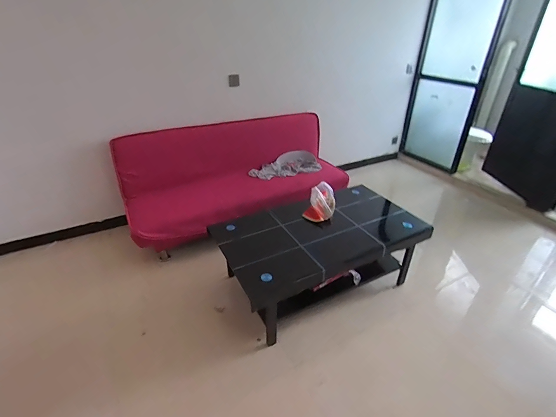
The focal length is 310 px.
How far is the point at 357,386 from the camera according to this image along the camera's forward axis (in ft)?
5.61

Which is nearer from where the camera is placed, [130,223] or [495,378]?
[495,378]

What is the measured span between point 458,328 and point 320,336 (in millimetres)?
916

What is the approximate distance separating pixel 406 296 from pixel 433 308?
0.19 meters

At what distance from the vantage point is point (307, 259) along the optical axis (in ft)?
5.69

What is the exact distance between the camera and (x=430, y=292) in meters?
2.09

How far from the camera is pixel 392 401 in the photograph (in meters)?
1.67

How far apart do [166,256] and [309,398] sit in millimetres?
1375

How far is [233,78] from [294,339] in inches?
84.56

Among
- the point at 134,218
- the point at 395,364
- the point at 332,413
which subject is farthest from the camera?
the point at 134,218

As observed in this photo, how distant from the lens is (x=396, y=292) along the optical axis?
78.99 inches

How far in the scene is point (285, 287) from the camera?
5.580 ft

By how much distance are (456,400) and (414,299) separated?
22.95 inches

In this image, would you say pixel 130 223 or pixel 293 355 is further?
pixel 130 223

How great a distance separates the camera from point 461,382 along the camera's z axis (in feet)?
5.49

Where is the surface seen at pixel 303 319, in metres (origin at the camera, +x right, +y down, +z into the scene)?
(0.151, 0.650, 1.792)

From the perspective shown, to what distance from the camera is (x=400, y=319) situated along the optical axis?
1.93m

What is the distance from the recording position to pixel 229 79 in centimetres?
268.8

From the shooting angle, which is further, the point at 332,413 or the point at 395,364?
the point at 395,364

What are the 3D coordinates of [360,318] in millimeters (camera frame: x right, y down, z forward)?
(509, 682, 1893)

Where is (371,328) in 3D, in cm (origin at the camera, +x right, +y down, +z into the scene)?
(57.4, 73.5, 187.7)

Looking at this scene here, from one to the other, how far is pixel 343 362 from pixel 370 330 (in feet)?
0.84

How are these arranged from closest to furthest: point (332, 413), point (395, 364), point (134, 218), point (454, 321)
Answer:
point (332, 413) < point (395, 364) < point (454, 321) < point (134, 218)
